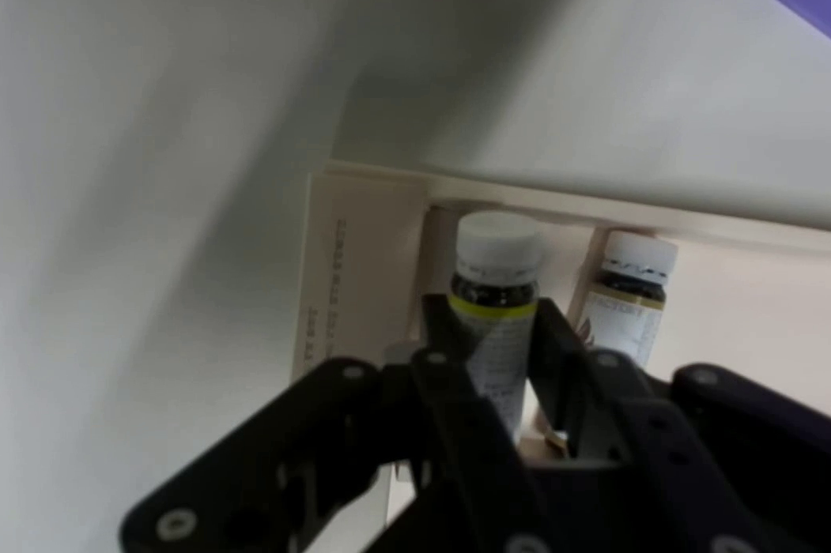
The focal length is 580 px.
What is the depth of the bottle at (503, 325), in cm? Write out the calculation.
Actual size ≈ 1.9 cm
Endpoints: (460, 319), (531, 329)
Apparent size = √((531 − 460)² + (329 − 319)²) = 72 px
Distance = focal length × actual size / apparent size = 580 × 1.9 / 72 = 15.3 cm
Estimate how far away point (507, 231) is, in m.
0.151
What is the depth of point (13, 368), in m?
0.198
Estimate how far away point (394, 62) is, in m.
0.198
